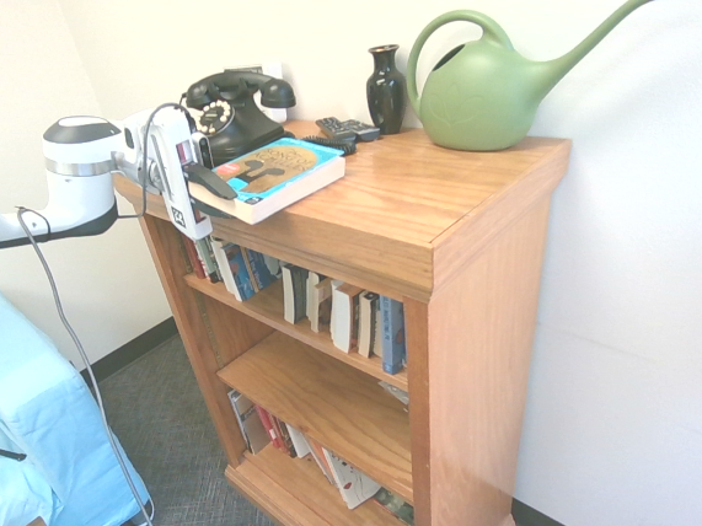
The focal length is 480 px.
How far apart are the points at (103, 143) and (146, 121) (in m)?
0.108
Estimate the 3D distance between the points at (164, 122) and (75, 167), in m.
0.170
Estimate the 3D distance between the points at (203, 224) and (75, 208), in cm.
19.4
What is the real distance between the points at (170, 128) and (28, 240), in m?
0.261
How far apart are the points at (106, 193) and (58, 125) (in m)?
0.113
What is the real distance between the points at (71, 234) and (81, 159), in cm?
11.7
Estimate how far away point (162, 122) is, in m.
0.634
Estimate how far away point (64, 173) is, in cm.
70.4
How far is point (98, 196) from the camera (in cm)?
74.0
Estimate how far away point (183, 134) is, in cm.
65.7
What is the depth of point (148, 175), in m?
0.724
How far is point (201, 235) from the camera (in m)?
0.759
